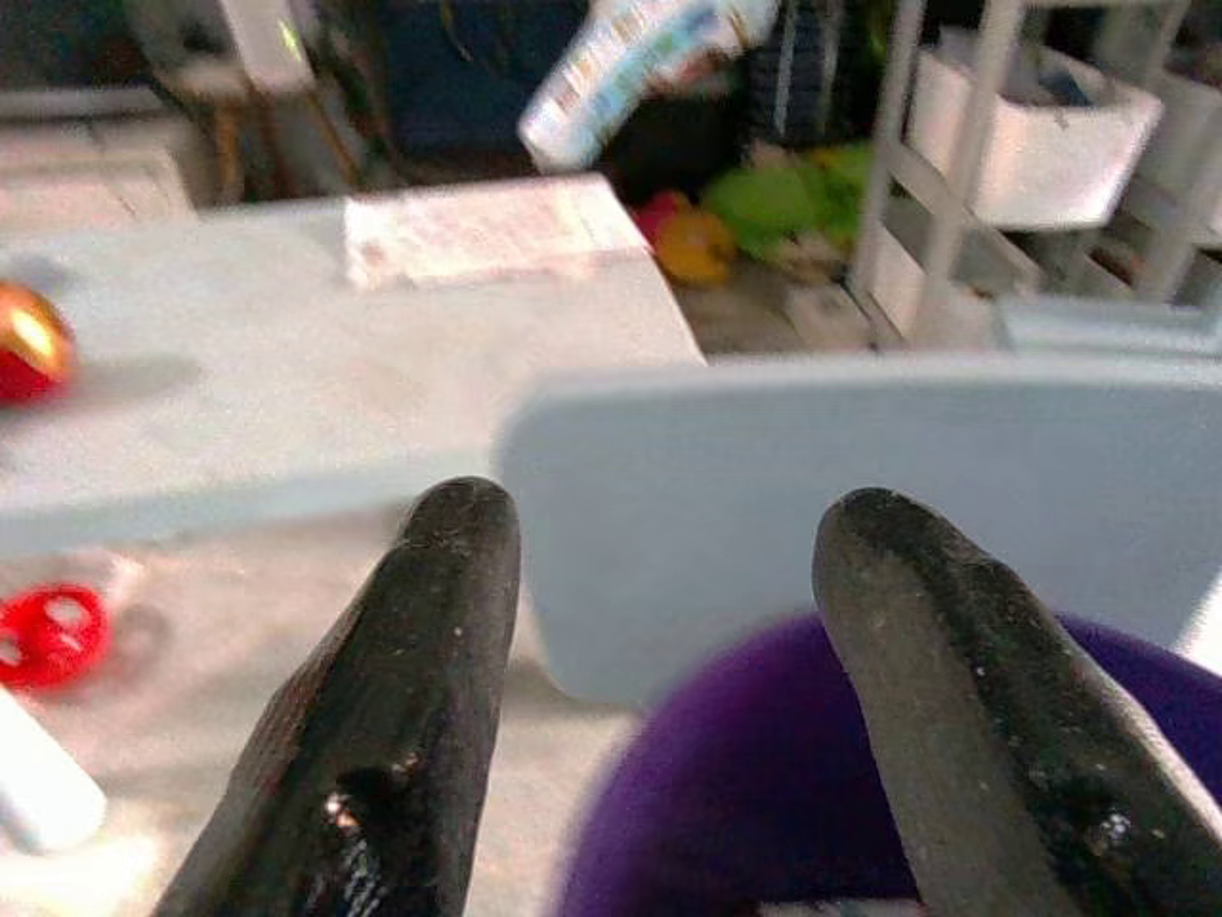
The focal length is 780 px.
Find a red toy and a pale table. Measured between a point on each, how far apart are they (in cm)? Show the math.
Red toy: at (29, 339), depth ≈ 58.1 cm
Pale table: at (251, 362), depth ≈ 66.8 cm
Offset across the image ≈ 12.6 cm
Depth offset = 66.8 - 58.1 = 8.7 cm
Straight-line distance = sqrt(offset across the image^2 + depth offset^2) = sqrt(12.6^2 + 8.7^2) = 15.3 cm
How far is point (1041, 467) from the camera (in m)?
0.36
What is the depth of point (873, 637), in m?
0.08
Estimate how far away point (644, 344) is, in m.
0.69
